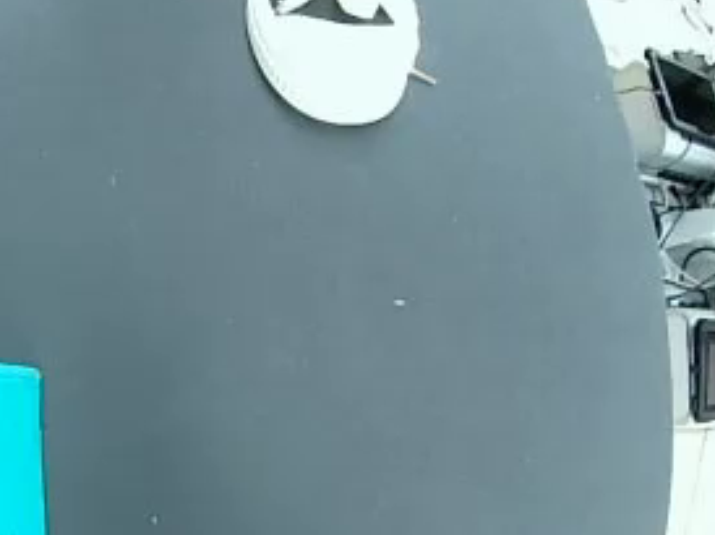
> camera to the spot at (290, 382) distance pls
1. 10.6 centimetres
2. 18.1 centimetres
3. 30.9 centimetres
3. 30.9 centimetres
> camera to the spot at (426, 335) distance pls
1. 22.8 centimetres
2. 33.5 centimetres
2. 33.5 centimetres
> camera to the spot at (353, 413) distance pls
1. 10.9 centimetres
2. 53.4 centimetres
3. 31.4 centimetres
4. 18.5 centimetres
3. 31.4 centimetres
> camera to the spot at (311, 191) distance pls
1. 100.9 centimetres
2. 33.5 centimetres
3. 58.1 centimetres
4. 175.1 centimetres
2. 33.5 centimetres
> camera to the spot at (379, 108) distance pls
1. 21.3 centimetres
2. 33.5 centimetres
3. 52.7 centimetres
2. 33.5 centimetres
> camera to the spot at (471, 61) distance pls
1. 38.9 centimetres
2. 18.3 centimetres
1. 38.9 centimetres
